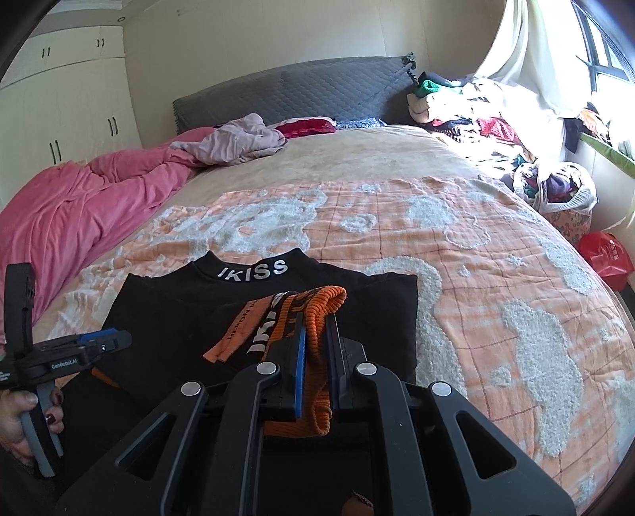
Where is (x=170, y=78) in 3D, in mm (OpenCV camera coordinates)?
(-1538, -1928, 1680)

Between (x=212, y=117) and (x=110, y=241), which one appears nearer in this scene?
(x=110, y=241)

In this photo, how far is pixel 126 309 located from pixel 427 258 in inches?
16.16

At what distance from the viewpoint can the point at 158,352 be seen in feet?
0.664

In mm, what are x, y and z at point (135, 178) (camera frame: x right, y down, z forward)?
(-661, -300, 677)

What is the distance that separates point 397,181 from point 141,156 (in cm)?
106.5

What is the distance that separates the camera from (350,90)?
1.567 meters

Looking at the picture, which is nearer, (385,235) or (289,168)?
(385,235)

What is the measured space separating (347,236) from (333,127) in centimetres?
138.4

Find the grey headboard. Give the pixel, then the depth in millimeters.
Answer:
[302,87], 1612 millimeters

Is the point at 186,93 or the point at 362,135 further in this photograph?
the point at 186,93

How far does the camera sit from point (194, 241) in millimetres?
401

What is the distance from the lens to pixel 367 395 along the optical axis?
0.213ft

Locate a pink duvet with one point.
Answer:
(79, 199)

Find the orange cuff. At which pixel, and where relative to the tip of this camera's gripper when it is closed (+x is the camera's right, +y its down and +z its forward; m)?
[322, 306], offset (0.002, -0.014, -0.012)

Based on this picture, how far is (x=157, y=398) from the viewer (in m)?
0.159

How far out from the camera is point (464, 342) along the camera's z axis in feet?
0.615

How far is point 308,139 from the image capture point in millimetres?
1303

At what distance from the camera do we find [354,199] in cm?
48.9

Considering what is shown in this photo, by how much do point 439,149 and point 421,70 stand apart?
1.273m
